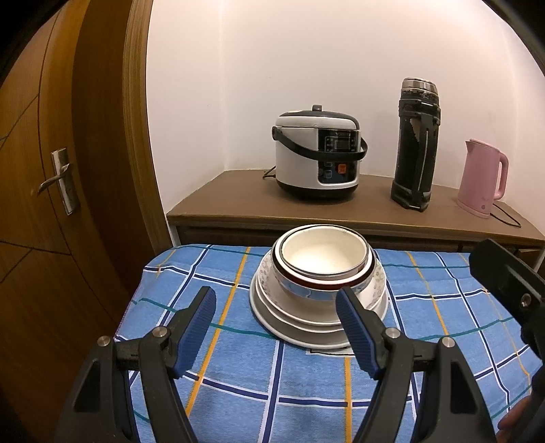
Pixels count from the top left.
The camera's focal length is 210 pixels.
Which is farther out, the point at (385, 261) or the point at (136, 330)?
the point at (385, 261)

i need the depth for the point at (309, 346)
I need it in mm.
roughly 210 mm

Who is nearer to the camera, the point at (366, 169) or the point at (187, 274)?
the point at (187, 274)

